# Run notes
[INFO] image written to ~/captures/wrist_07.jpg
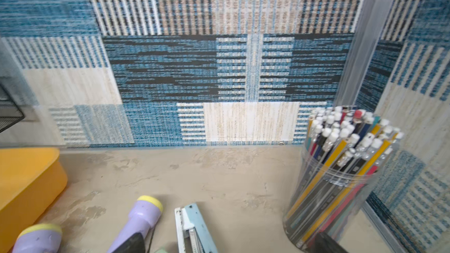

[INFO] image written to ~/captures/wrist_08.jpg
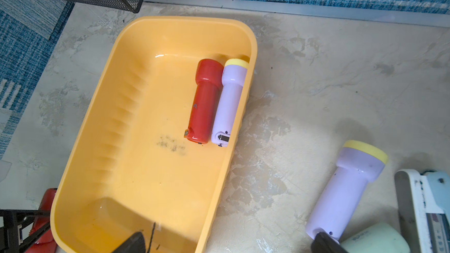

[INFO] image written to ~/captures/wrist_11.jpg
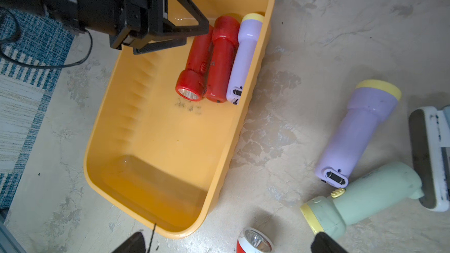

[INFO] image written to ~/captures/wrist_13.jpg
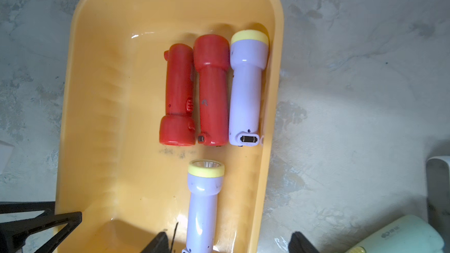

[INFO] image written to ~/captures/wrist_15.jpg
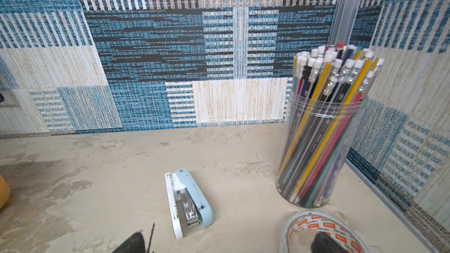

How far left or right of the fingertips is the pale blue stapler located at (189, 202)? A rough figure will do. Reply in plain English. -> The arm's lateral step to align the jaws with the pale blue stapler located at (189, 202) is 6 centimetres to the left.
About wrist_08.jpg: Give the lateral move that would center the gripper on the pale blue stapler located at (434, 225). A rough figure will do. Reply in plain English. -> The left-right offset of the pale blue stapler located at (434, 225) with respect to the end effector is 22 centimetres to the right.
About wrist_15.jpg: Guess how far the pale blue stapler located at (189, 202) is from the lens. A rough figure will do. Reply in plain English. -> The pale blue stapler located at (189, 202) appears at a camera distance of 24 centimetres.
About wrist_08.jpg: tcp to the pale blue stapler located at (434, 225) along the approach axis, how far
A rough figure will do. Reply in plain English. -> In the gripper's forward direction, the gap from the tips to the pale blue stapler located at (434, 225) measures 7 centimetres.
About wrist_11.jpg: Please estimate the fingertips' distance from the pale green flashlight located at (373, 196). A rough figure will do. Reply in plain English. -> Measured at the fingertips, my distance to the pale green flashlight located at (373, 196) is 18 centimetres.
